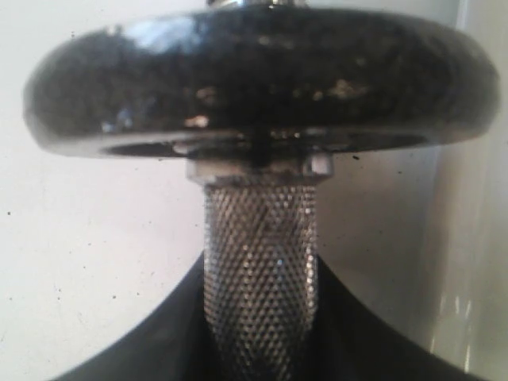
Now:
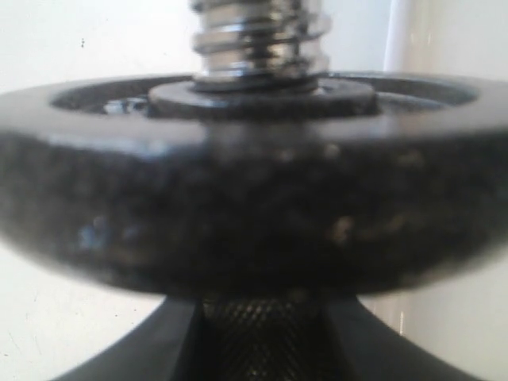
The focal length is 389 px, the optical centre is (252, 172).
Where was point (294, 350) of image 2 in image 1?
moved
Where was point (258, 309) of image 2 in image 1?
moved
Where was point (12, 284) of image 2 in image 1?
out of view
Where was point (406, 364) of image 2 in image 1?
on the gripper
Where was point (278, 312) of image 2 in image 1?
moved
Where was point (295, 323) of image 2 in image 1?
moved
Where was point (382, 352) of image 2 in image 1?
on the gripper
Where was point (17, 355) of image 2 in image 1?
out of view
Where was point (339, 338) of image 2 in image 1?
on the gripper
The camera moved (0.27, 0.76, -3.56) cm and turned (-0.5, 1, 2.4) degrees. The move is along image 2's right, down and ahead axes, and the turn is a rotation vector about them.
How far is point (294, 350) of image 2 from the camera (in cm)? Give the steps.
Same point in image 1: it moved, so can't triangulate
Depth by eye ≈ 7.6 cm
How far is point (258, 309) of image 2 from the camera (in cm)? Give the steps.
Same point in image 1: it moved, so can't triangulate
Depth by eye ≈ 7.5 cm
